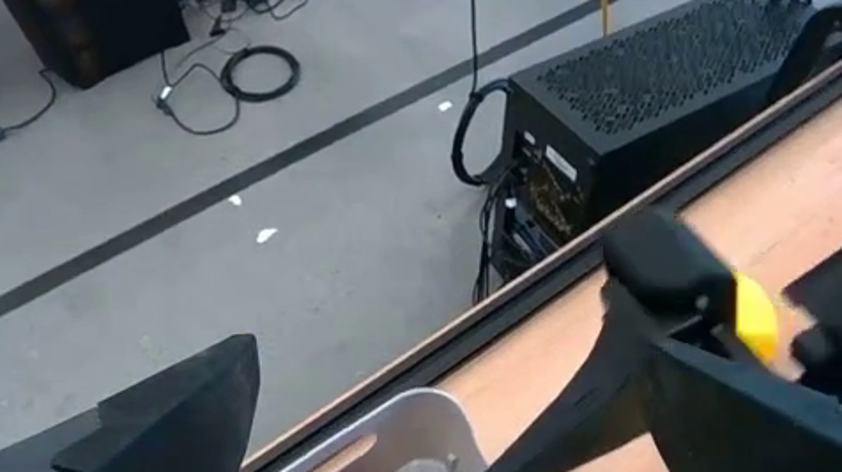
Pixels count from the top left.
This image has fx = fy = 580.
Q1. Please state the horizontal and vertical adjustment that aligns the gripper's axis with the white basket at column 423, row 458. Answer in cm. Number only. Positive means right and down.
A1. (0.5, 15.9)

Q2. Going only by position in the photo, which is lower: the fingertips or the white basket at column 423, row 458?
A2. the white basket at column 423, row 458

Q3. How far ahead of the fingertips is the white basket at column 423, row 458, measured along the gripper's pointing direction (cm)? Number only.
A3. 17.7

